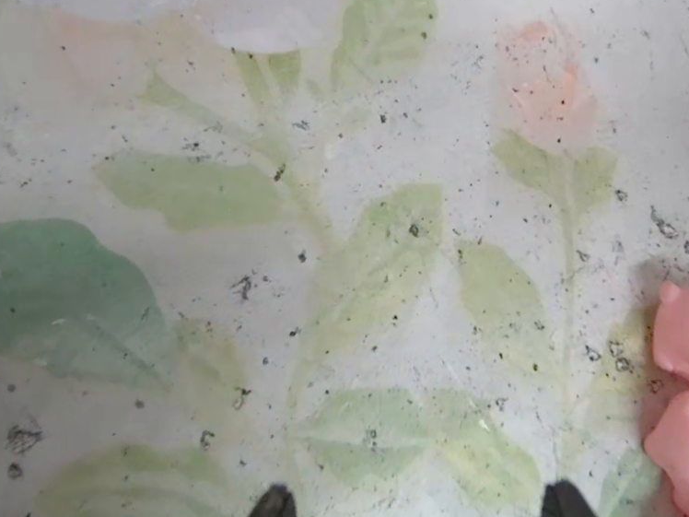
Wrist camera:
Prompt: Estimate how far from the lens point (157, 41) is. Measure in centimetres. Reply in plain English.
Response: Looks like 17.0cm.

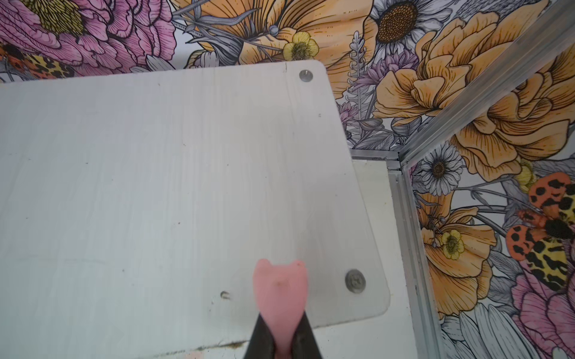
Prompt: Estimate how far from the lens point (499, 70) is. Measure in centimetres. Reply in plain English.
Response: Looks like 33.7cm.

